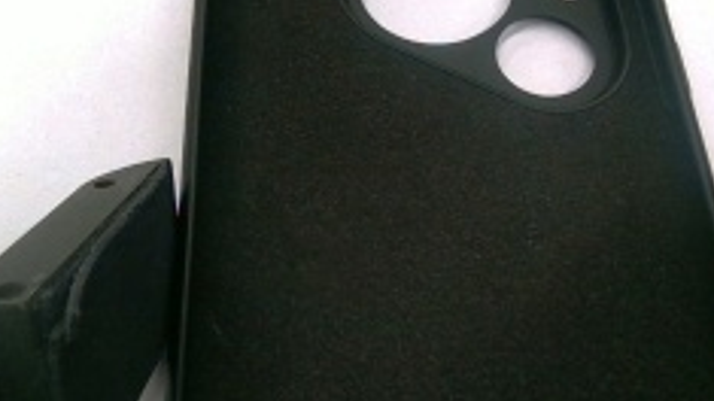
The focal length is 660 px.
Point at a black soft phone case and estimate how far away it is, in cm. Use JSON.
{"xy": [472, 375], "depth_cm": 8.3}
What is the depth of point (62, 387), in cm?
6.2
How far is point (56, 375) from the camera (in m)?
0.062
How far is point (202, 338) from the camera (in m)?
0.086
